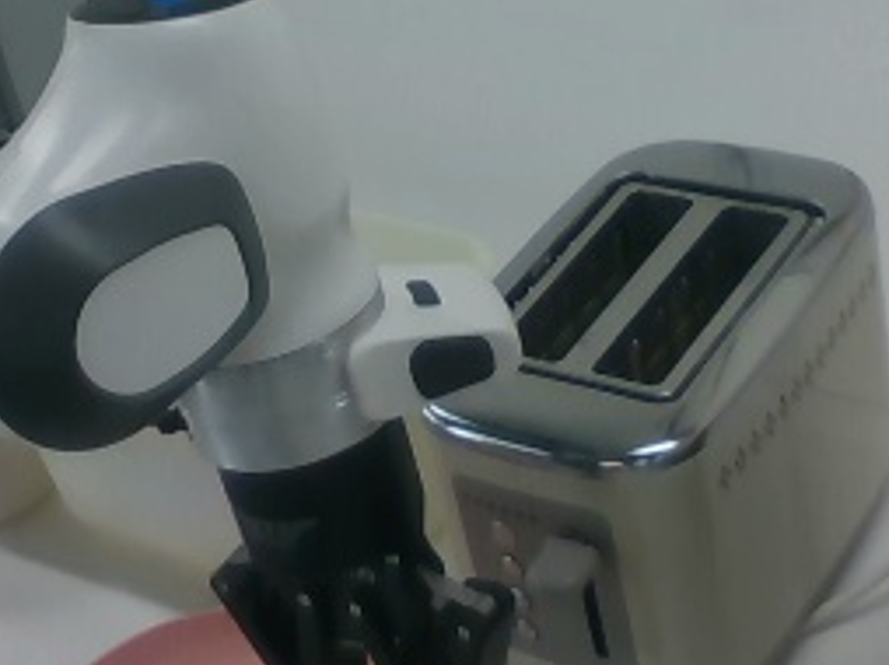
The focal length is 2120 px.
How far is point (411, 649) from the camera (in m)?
0.853
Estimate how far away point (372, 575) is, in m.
0.824
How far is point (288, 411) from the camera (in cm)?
76.5
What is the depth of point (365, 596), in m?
0.830
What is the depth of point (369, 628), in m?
0.828
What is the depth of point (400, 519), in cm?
80.9
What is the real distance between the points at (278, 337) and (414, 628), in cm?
14.9
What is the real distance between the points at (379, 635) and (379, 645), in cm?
0.6
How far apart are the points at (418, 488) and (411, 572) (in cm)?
3.3
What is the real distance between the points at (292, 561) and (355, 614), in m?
0.041
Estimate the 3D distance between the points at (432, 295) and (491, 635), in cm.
13.4
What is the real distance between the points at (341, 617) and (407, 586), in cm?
4.4
